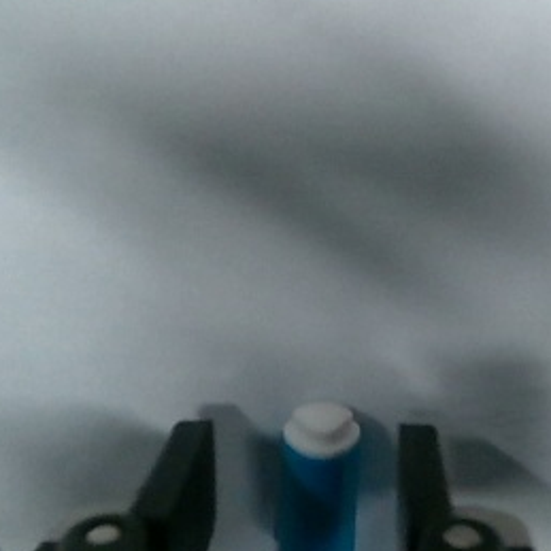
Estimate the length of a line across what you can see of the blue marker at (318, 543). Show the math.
True size ≈ 1.5 cm
Edges: (280, 541), (354, 545)
Size in the image = √((354 - 280)² + (545 - 541)²) = 74 px
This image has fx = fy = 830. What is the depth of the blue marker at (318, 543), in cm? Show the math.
Distance from the camera = focal length · true size / size in the image = 830 · 1.5 / 74 = 16.8 cm
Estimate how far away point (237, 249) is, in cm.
16.3
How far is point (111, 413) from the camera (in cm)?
17.0
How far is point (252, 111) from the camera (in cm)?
15.8
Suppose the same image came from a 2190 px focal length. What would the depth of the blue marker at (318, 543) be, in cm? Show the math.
Distance from the camera = focal length · true size / size in the image = 2190 · 1.5 / 74 = 44.4 cm
